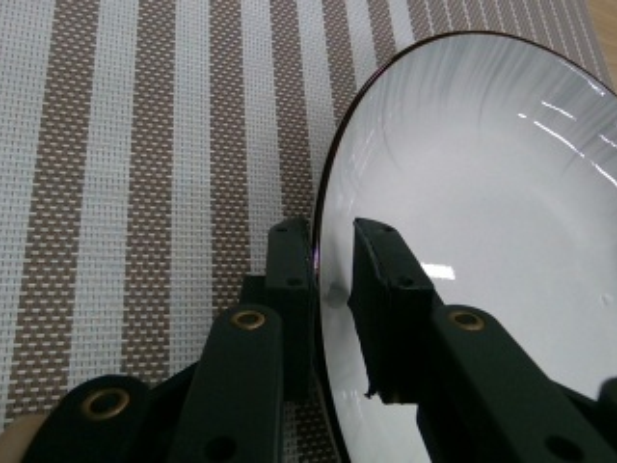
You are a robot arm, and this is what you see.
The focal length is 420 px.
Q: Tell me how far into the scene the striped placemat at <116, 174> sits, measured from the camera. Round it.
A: 4 inches.
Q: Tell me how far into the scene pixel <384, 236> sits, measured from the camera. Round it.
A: 4 inches.
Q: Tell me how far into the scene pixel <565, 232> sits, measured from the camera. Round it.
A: 7 inches.
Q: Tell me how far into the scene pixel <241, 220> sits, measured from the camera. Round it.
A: 5 inches.
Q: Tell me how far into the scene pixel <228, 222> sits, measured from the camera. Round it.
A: 5 inches.
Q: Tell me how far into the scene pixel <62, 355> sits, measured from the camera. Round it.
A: 4 inches.
